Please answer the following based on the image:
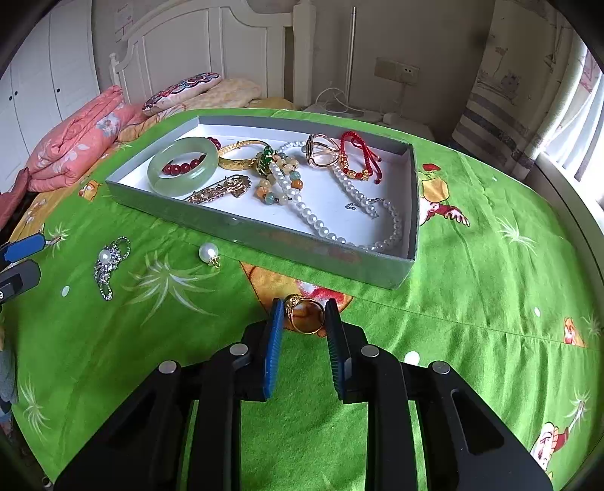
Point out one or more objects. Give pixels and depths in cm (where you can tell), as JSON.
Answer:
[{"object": "gold ring", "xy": [305, 314]}, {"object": "tray", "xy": [264, 236], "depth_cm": 14.0}]

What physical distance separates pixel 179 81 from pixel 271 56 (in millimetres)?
595

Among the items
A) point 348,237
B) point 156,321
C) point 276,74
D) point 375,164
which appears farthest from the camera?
point 276,74

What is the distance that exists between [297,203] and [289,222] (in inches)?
0.64

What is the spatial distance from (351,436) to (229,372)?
0.073 meters

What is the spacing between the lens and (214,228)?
15.4 centimetres

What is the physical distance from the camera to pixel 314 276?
0.476 ft

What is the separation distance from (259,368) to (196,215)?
118 mm

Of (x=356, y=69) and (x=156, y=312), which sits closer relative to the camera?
(x=156, y=312)

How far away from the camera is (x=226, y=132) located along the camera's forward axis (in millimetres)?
271

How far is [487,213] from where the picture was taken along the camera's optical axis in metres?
0.195

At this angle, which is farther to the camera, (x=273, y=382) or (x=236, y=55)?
(x=236, y=55)

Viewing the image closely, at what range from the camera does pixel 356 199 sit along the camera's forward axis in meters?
0.188

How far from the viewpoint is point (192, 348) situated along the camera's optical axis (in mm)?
112

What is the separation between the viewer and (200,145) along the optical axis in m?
0.214

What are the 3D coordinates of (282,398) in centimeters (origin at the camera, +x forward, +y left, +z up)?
(9.8, 1.0, -7.4)

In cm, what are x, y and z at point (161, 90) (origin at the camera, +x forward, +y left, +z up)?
(96.7, 87.2, 98.1)

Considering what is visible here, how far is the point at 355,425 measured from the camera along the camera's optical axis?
0.089 metres
